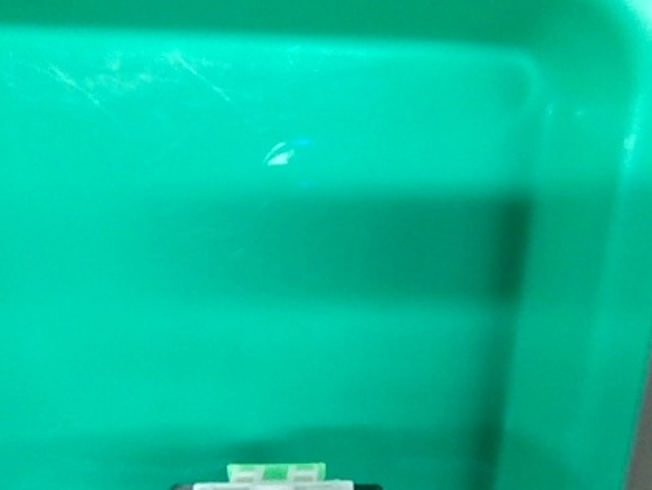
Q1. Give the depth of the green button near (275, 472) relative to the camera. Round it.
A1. 0.15 m.

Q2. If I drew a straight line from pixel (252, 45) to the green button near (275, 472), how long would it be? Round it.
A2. 0.11 m.

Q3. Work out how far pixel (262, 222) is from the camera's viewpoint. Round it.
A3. 0.18 m.

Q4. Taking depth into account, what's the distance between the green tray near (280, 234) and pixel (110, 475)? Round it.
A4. 0.09 m.

